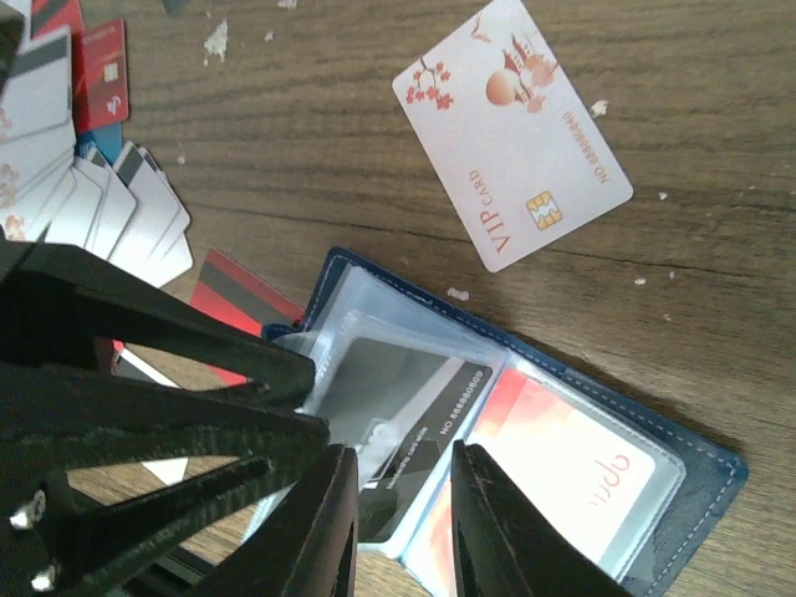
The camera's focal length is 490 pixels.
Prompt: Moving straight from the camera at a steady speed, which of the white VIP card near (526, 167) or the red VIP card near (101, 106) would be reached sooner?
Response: the white VIP card

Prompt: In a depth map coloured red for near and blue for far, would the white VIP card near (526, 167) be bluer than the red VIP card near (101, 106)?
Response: no

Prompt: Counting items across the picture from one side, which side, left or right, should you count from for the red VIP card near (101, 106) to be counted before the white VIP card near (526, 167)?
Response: left

